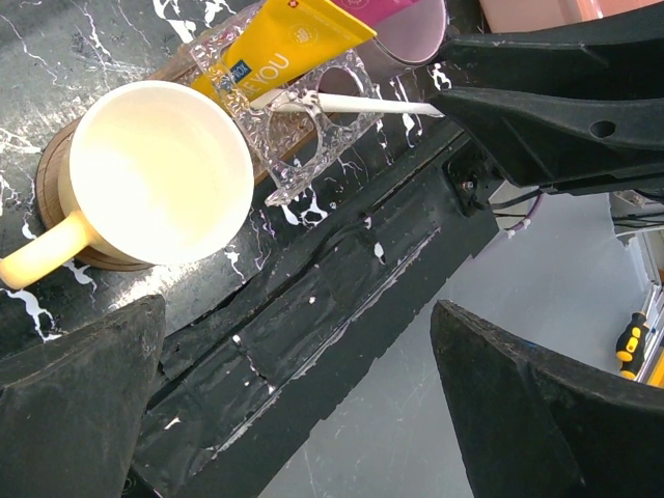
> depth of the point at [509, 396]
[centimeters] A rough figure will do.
10
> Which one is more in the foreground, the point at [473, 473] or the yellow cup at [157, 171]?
point at [473, 473]
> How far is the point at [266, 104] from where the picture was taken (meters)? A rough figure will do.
0.25
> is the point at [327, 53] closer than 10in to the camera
Yes
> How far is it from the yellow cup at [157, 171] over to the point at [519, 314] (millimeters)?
524
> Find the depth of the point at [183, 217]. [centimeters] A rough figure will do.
20
